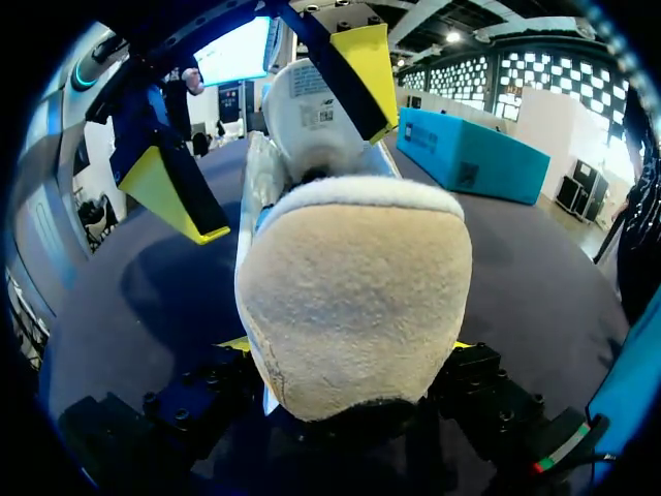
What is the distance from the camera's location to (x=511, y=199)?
0.38m

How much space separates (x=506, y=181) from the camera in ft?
1.15

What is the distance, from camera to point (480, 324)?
0.486 ft

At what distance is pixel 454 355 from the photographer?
6.9cm

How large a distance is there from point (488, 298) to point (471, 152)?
0.28 m

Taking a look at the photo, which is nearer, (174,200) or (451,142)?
(174,200)

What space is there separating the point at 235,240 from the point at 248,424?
0.608ft

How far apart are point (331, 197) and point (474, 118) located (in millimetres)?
7491

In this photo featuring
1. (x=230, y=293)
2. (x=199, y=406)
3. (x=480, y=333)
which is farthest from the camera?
(x=230, y=293)

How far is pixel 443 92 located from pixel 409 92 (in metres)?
1.21

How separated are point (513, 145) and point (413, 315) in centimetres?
46.6

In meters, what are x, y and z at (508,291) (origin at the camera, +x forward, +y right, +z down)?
(0.176, 0.169, 0.039)

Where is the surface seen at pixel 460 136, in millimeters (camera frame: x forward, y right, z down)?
(300, 200, -204)

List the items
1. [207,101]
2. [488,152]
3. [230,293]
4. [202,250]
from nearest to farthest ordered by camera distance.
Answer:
[230,293], [202,250], [488,152], [207,101]

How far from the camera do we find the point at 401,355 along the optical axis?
0.05m

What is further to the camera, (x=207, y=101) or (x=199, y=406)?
(x=207, y=101)

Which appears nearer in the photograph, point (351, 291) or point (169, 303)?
point (351, 291)

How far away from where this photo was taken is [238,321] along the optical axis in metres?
0.14

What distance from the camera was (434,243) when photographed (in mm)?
45

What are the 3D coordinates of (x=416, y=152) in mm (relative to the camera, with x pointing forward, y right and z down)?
(481, 179, -254)

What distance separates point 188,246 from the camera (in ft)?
0.68

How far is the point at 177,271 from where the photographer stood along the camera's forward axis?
0.578 ft

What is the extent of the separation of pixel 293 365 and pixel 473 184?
1.431ft
